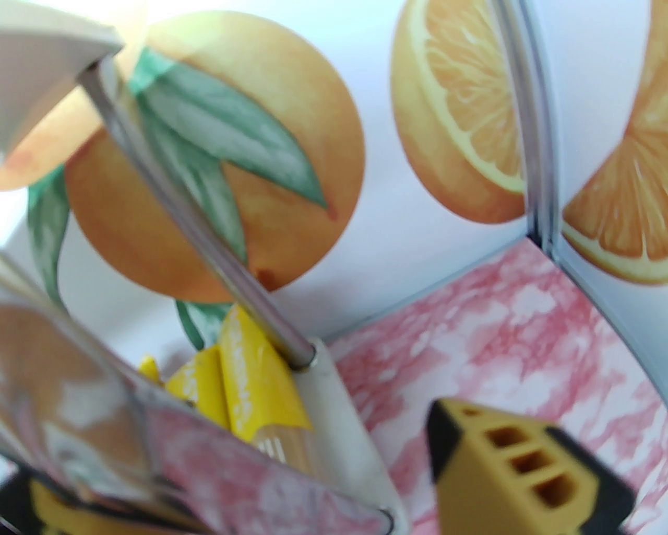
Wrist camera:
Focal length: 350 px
Which has more distance from the camera: the spot at (x=303, y=58) or the spot at (x=279, y=234)? Answer: The spot at (x=279, y=234) is further.
Please report the distance between the lens and the spot at (x=212, y=367). Answer: Roughly 29.1 centimeters.
Depth estimate for the spot at (x=219, y=84), please. Answer: Looks like 23.1 centimeters.
